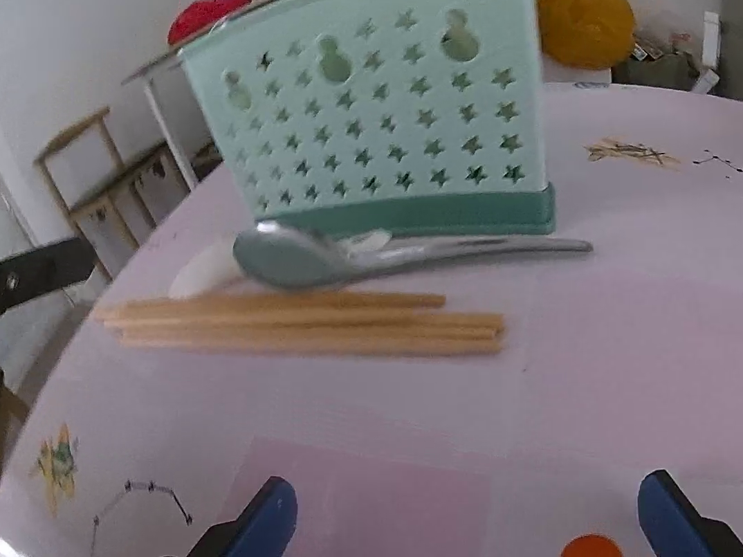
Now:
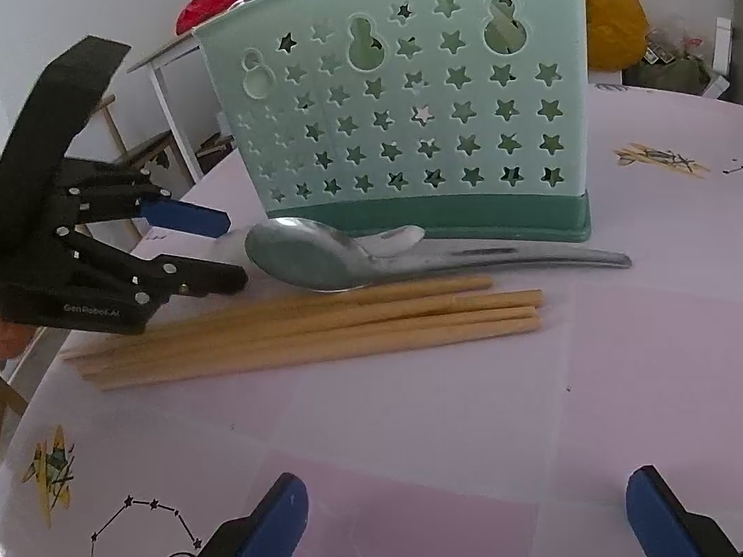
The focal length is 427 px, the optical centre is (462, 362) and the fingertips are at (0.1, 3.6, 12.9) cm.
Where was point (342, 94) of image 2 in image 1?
[316, 106]
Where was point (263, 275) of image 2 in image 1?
[250, 276]
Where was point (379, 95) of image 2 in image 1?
[350, 106]
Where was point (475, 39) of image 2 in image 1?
[433, 50]
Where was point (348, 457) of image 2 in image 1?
[324, 440]
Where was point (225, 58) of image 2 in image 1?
[209, 76]
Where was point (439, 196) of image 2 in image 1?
[410, 197]
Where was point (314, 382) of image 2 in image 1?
[296, 374]
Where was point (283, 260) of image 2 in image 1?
[268, 264]
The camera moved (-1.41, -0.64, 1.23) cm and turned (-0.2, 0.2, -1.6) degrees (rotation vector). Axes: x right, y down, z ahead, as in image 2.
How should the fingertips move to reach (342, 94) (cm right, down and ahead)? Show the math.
In image 1: (316, 106)
Lens distortion: too large to triangulate
Estimated depth: about 16.3 cm
Right of the camera: about -5.6 cm
Down from the camera: about -12.4 cm
From the fingertips = (right, down, depth) - fingertips = (-5.6, -12.4, 16.3) - (0.1, 3.6, 12.9) = (-5.7, -16.0, 3.4) cm
Between the fingers? no
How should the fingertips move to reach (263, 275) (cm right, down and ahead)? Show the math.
In image 1: (250, 276)
Lens distortion: too large to triangulate
Estimated depth: about 21.1 cm
Right of the camera: about -10.8 cm
Down from the camera: about -4.7 cm
From the fingertips = (right, down, depth) - fingertips = (-10.8, -4.7, 21.1) - (0.1, 3.6, 12.9) = (-10.9, -8.3, 8.2) cm
Between the fingers? no
